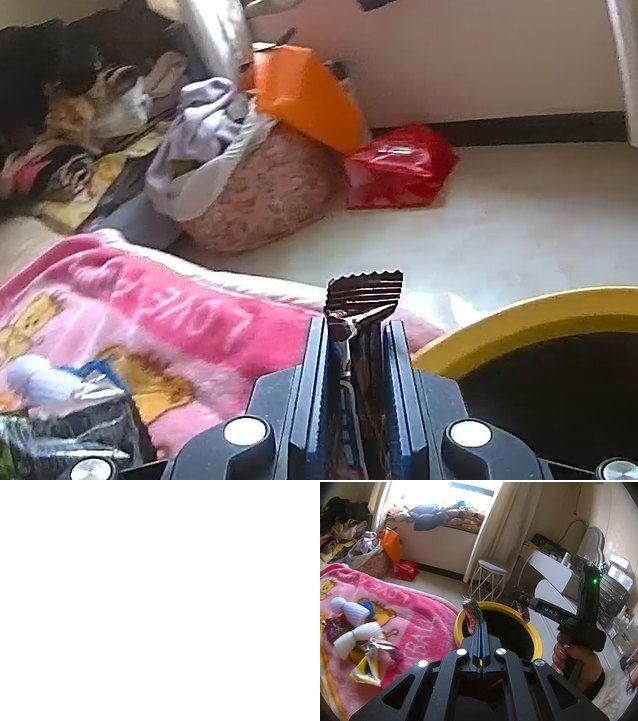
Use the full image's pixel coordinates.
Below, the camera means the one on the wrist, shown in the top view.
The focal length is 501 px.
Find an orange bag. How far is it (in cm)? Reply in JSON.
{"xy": [307, 96], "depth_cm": 151.9}
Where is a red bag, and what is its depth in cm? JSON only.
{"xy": [402, 164], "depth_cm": 148.3}
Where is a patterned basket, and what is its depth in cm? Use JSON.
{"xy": [262, 185], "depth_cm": 151.4}
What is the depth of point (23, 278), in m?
0.771
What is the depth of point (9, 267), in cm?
99.0
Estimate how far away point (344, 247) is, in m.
1.436
